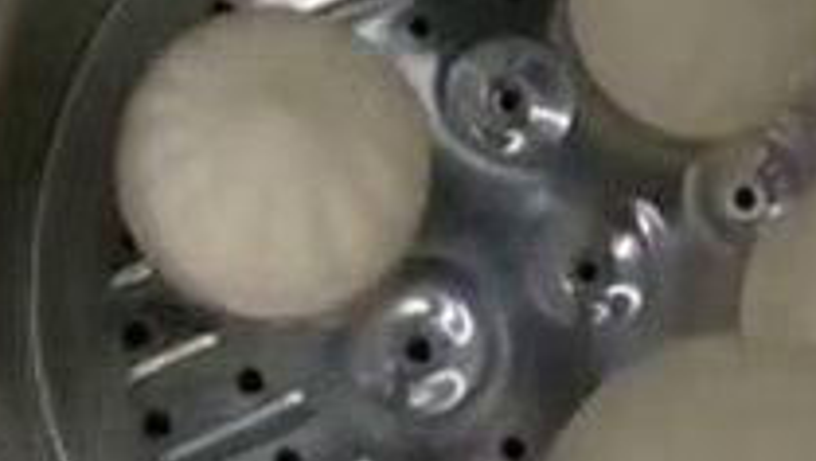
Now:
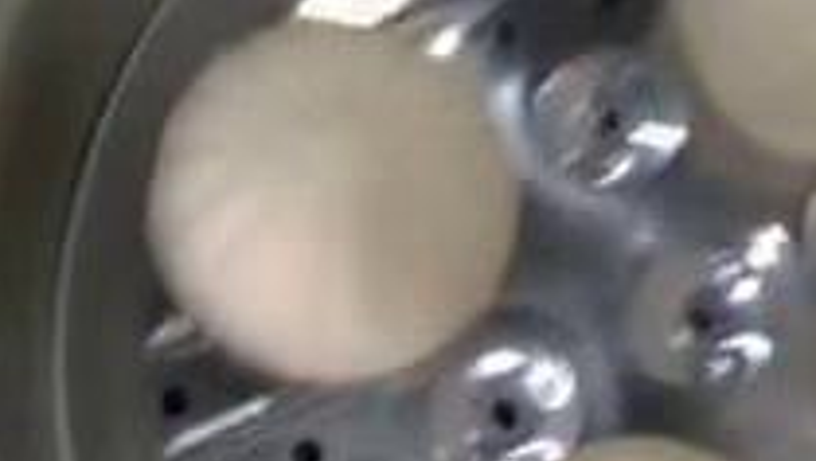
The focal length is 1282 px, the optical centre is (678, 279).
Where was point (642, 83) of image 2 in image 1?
[536, 69]
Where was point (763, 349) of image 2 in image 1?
[639, 297]
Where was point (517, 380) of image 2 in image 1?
[431, 320]
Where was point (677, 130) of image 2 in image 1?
[567, 109]
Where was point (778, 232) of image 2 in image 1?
[655, 198]
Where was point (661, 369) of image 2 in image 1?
[554, 312]
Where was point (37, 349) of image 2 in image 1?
[21, 288]
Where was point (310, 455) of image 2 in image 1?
[252, 381]
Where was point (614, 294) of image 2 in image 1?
[514, 249]
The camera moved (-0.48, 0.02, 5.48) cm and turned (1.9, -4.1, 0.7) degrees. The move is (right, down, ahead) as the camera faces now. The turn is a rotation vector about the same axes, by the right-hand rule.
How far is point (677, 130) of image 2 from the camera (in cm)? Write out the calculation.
In image 1: (567, 109)
Lens distortion: small
Without the rotation = (567, 109) rotated by (-1.9, 4.1, -0.7) degrees = (657, 153)
Disparity in y = 153 − 130 = 23 px
Pixels from centre = 153 − 279 = -126 px
Depth = (focal length × move down − pixels from centre × move ahead) ÷ disparity = (1282 × 0.02 − (-126) × 5.48) ÷ 23 = (25.64 − (-690.48)) ÷ 23 = 716.12 ÷ 23 = 31.1 cm
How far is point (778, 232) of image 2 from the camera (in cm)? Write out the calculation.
In image 1: (655, 198)
Lens distortion: small
Without the rotation = (655, 198) rotated by (-1.9, 4.1, -0.7) degrees = (746, 240)
Disparity in x = 746 − 778 = -32 px
Pixels from centre = 746 − 678 = 68 px
Depth = (focal length × move right − pixels from centre × move ahead) ÷ disparity = (1282 × (-0.48) − 68 × 5.48) ÷ (-32) = (-615.36 − 372.64) ÷ (-32) = -988 ÷ (-32) = 30.9 cm
